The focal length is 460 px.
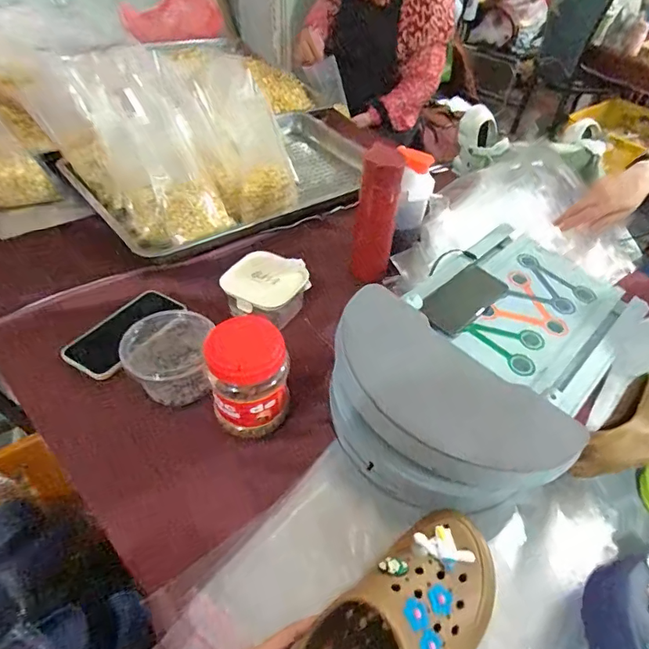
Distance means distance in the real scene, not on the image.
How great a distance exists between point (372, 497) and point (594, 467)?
0.867ft

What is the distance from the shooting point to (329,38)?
138.7 cm

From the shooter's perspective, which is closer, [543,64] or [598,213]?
[598,213]

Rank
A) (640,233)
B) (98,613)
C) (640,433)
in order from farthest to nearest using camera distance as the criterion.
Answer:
(640,233)
(98,613)
(640,433)

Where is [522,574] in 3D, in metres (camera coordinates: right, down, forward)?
(0.219, 0.275, 0.470)

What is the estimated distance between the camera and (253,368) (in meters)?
0.498

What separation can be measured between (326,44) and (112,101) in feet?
2.628

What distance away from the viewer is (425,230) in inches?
31.31

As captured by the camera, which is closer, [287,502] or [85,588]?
[287,502]

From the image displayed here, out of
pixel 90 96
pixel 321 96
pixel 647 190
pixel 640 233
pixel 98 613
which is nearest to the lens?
pixel 98 613

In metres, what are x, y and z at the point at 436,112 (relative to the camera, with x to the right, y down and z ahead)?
(0.488, -0.892, 1.938)

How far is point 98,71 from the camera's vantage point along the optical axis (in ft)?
2.915

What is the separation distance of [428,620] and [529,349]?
0.383m

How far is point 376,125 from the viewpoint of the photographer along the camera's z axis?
1389 millimetres

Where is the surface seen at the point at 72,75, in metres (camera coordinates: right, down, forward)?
(-0.407, -0.409, 0.833)

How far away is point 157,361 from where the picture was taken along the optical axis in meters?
0.620

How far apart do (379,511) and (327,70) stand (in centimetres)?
112.4

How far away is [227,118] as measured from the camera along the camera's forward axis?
2.923ft

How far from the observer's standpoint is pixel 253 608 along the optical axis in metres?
0.460

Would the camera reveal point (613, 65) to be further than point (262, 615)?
Yes

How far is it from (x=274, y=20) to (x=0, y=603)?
1.951 metres

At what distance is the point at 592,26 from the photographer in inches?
81.97

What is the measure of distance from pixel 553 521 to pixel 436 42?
1.292 m
